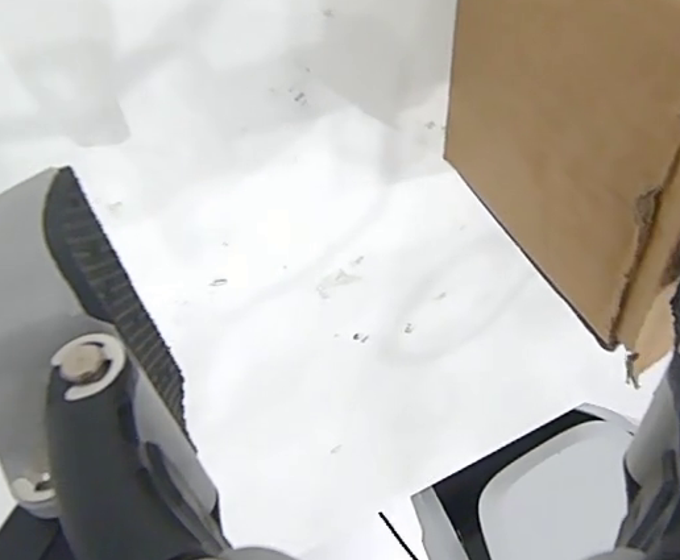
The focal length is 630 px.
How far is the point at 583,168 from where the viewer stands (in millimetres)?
128

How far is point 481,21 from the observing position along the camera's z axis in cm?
14.5

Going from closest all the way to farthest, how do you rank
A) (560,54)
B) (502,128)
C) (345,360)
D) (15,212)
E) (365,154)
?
(15,212) < (560,54) < (502,128) < (365,154) < (345,360)

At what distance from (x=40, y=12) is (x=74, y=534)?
10.0cm

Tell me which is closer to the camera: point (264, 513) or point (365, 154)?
point (365, 154)

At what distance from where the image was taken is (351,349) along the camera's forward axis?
245mm

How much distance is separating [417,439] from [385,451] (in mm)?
17

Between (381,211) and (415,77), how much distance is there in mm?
47

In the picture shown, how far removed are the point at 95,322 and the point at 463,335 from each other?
0.654ft

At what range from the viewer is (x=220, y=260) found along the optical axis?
190 mm

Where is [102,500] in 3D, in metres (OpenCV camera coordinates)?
(-0.025, 0.023, 0.074)

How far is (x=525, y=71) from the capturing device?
0.135 metres

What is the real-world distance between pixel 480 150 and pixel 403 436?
7.13 inches

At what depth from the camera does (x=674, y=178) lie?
0.107 m

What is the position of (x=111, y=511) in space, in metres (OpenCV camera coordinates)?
(-0.024, 0.024, 0.073)

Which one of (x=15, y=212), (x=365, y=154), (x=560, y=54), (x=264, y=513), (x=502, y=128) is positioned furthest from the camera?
(x=264, y=513)

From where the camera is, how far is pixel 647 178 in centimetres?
11.0

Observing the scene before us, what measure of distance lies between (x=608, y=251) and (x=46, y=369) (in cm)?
10.4

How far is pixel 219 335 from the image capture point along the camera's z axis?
0.213 m

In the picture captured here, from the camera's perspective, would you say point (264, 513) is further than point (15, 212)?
Yes

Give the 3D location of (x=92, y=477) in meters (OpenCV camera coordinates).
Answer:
(-0.026, 0.021, 0.075)

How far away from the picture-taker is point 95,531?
0.236 ft

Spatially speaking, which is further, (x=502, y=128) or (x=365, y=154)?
(x=365, y=154)
